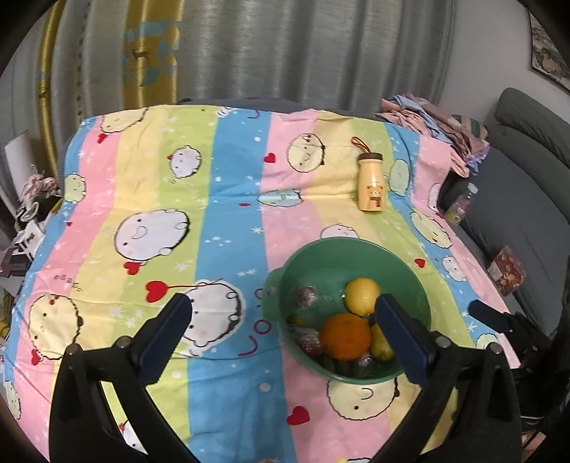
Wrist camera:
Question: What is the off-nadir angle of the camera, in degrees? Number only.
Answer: 49

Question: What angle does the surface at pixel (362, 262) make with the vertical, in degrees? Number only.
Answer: 16

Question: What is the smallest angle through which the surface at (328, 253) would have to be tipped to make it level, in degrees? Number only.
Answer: 75

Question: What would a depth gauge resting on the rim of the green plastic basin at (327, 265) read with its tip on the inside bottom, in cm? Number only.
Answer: 7.3

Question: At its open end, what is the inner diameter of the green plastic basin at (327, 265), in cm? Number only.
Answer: 19.7

